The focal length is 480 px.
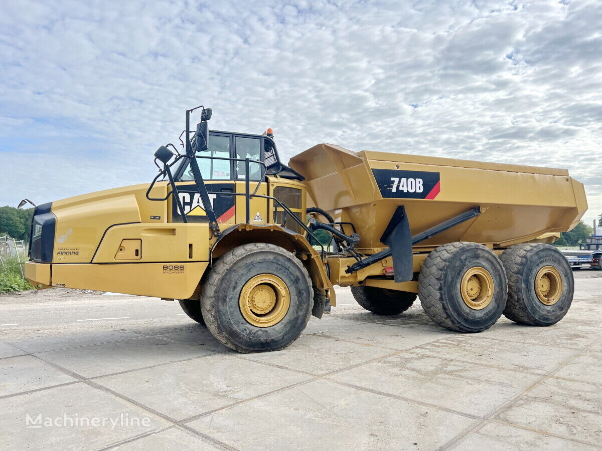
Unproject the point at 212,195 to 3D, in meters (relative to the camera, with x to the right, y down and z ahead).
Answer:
(-1.09, -0.37, 5.94)

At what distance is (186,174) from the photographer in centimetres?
599

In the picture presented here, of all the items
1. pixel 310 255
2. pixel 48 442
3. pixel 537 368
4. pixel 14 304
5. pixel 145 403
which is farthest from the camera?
pixel 14 304

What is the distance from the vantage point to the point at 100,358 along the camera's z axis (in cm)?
516

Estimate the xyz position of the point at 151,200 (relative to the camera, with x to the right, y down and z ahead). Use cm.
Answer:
(-174, -29, 562)

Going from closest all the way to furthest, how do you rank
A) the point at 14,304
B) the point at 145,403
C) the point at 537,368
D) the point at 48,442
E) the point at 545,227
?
the point at 48,442, the point at 145,403, the point at 537,368, the point at 545,227, the point at 14,304

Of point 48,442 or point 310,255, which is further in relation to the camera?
point 310,255

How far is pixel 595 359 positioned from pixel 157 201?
16.9 ft

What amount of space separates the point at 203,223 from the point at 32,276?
1846mm

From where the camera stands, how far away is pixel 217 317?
5.09 m

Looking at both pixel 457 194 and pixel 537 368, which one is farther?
pixel 457 194

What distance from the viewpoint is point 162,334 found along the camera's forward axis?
6.62 metres

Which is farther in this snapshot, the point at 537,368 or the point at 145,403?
the point at 537,368

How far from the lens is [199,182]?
540cm

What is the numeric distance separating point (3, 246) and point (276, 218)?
44.1 ft

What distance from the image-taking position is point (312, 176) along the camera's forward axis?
305 inches

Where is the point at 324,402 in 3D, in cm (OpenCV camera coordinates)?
(18, 136, 370)

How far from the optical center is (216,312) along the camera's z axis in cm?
509

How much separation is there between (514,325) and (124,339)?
19.0 feet

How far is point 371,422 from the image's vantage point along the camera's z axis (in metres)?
3.30

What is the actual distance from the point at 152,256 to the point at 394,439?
10.3 ft

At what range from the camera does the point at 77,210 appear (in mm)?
5172

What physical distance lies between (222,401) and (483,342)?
379 cm
